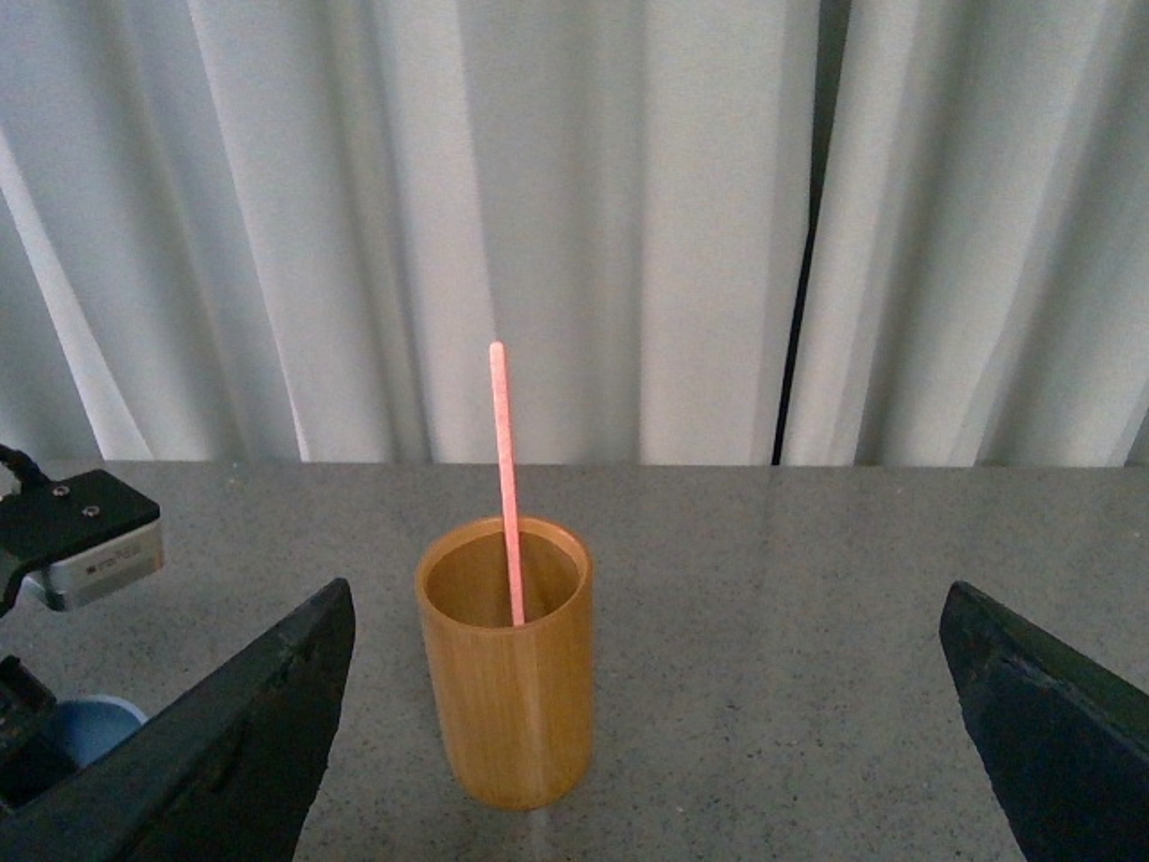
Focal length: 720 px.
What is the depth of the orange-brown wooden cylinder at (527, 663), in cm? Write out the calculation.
Physical size ≈ 7.6 cm
Opposite edges: (429, 663), (591, 663)
Size in the image = 591 − 429 = 162 px
Depth = focal length × physical size / size in the image = 720 × 7.6 / 162 = 33.8 cm
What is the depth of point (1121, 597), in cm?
49.2
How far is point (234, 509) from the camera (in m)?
0.600
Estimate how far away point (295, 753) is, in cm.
8.2
